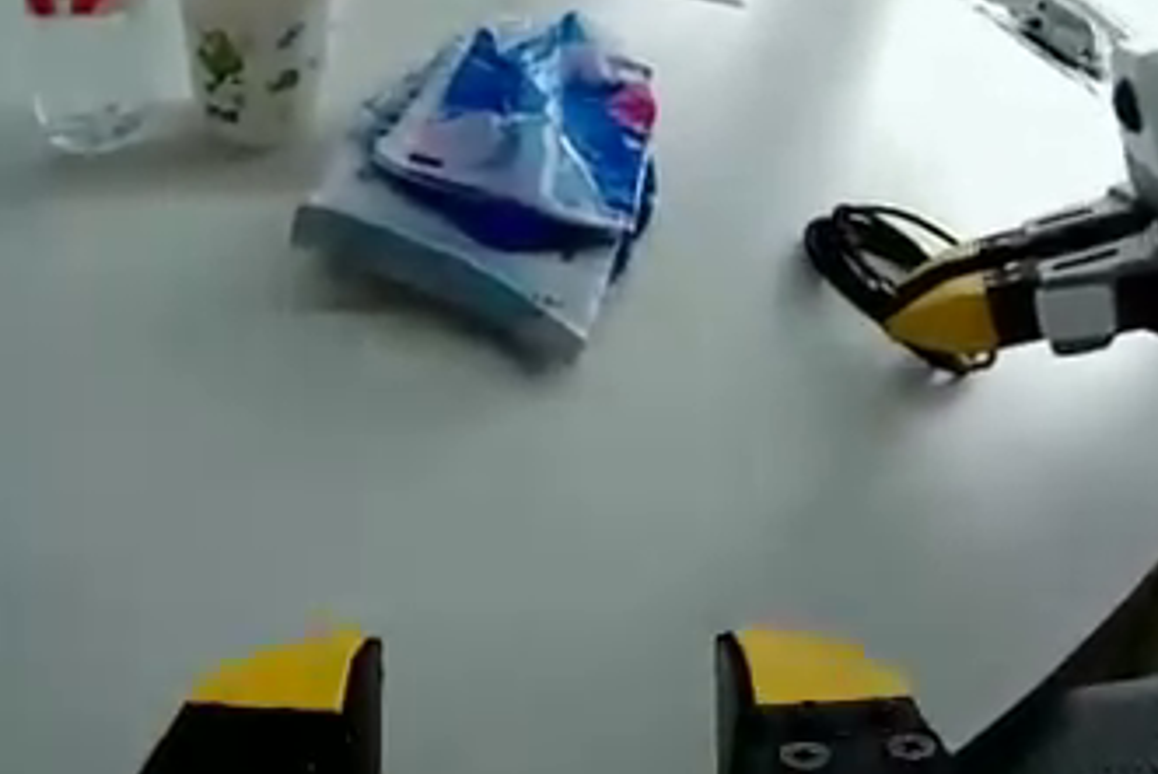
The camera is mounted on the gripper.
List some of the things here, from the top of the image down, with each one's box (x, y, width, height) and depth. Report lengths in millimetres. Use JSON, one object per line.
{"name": "blue plastic snack bag", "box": [367, 14, 291, 238], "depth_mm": 256}
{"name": "black coiled cable", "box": [801, 203, 193, 172], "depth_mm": 343}

